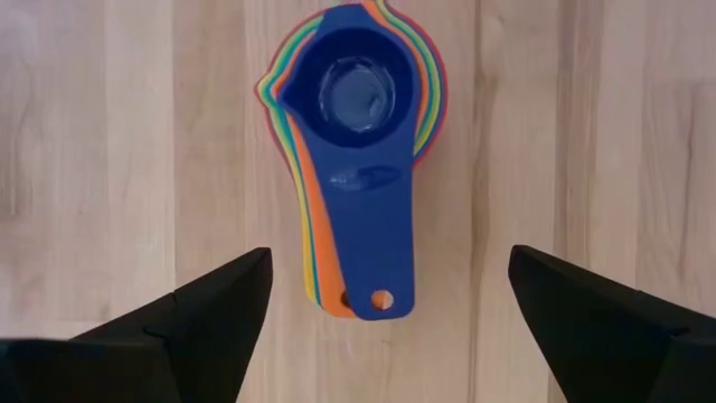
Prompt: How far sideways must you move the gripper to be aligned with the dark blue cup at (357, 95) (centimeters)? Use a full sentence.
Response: The left/right displacement of the dark blue cup at (357, 95) relative to the tool tip is 1.2 cm left.

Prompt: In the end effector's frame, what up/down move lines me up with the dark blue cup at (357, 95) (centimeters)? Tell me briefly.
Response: You'd move 4.6 cm up.

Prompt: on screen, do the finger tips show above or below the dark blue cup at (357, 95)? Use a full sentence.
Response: In the shot, the finger tips are below the dark blue cup at (357, 95).

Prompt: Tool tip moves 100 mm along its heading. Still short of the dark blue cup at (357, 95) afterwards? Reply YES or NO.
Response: NO.

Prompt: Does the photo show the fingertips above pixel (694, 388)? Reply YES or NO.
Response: YES.

